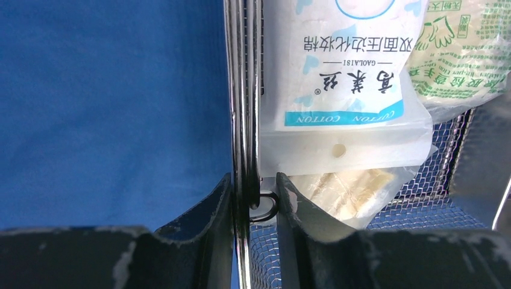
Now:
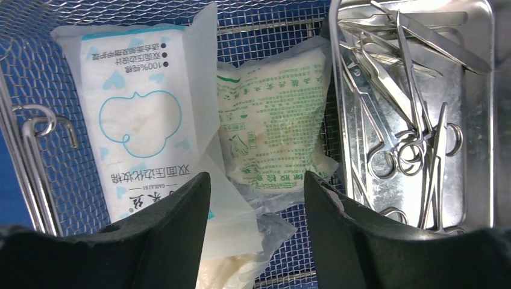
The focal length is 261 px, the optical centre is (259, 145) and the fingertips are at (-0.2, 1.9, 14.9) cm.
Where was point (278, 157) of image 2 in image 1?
[482, 55]
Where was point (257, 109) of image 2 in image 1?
out of view
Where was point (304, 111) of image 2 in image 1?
out of view
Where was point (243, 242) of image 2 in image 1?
[411, 152]
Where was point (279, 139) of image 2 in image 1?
[497, 30]
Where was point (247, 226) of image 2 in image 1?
[422, 134]
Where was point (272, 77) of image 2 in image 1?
out of view
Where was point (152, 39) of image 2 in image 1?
out of view
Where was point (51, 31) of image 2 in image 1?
out of view
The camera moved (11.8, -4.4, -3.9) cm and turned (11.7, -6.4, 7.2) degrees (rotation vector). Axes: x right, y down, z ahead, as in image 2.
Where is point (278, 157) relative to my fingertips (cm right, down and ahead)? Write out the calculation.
In image 1: (482, 55)
Lens distortion: small
Corrected for the turn = (482, 55) rotated by (-11.7, 6.4, -7.2) degrees = (511, 76)
Disparity in x = 511 - 278 = 233 px
Pixels from centre = 511 - 259 = 252 px
Depth = (focal length * move right - pixels from centre * move ahead) / disparity = (261 * 11.8 - 252 * (-3.9)) / 233 = (3079.8 - (-982.8)) / 233 = 4062.6 / 233 = 17.4 cm
Right of the camera = (x - centre x) * depth / focal length = (278 - 259) * 17.4 / 261 = 1.3 cm
Down from the camera = (y - centre y) * depth / focal length = (157 - 145) * 17.4 / 261 = 0.8 cm
From the fingertips = (right, down, depth) - fingertips = (1.3, 0.8, 17.4) - (-0.2, 1.9, 14.9) = (1.5, -1.1, 2.5) cm
Between the fingers? no
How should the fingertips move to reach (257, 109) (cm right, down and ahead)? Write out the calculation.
In image 1: out of view, so can't triangulate
Depth by eye ~ 16.9 cm
Right of the camera = (x - centre x) * depth / focal length = (257 - 259) * 16.9 / 261 = -0.1 cm
Down from the camera = (y - centre y) * depth / focal length = (109 - 145) * 16.9 / 261 = -2.3 cm
From the fingertips = (right, down, depth) - fingertips = (-0.1, -2.3, 16.9) - (-0.2, 1.9, 14.9) = (0.1, -4.2, 2.0) cm
Between the fingers? no
